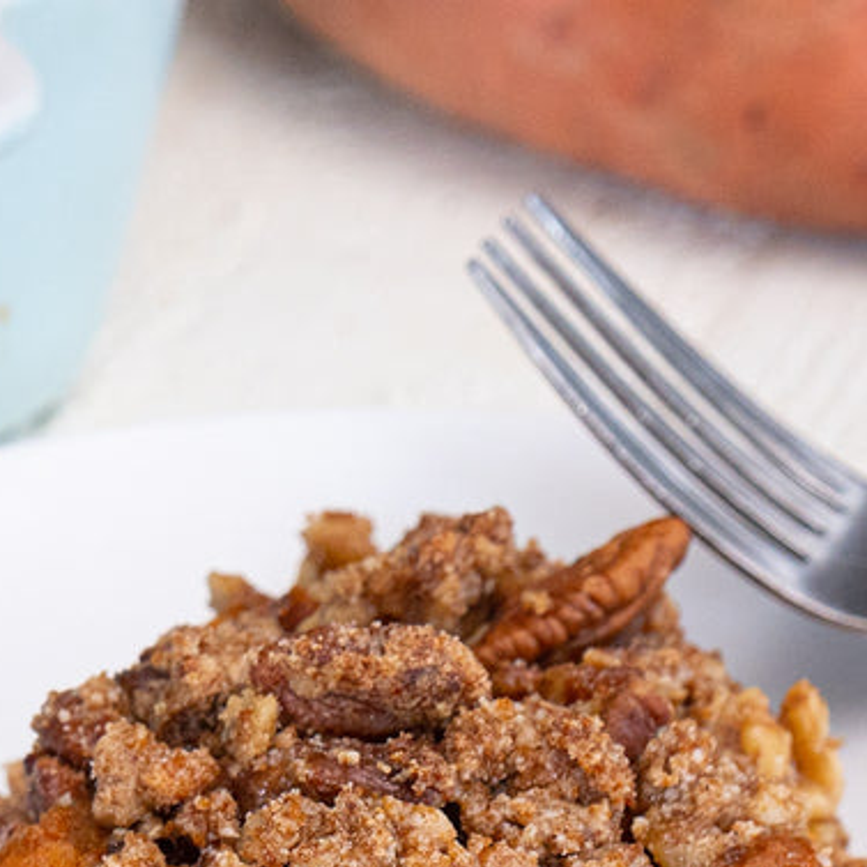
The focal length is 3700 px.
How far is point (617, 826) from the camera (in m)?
0.365
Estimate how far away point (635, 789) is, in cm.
36.8
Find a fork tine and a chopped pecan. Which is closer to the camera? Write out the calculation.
Fork tine: at (624, 419), depth ~ 43.2 cm
Chopped pecan: at (369, 679), depth ~ 36.7 cm
Depths: 36.7 < 43.2
Closer to the camera: chopped pecan
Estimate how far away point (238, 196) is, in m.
0.556
